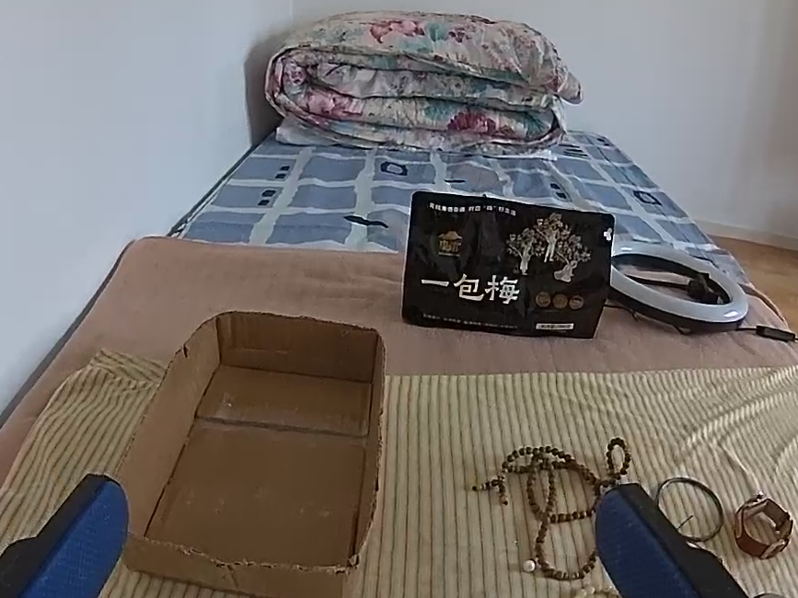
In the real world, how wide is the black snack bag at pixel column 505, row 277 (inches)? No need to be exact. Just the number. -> 6
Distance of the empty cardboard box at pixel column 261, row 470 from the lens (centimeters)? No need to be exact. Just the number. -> 45
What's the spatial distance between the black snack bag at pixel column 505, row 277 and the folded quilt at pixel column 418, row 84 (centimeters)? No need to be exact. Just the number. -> 80
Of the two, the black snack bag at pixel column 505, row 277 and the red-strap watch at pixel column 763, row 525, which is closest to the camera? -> red-strap watch
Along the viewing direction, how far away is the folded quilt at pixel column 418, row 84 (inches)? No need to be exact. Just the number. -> 48
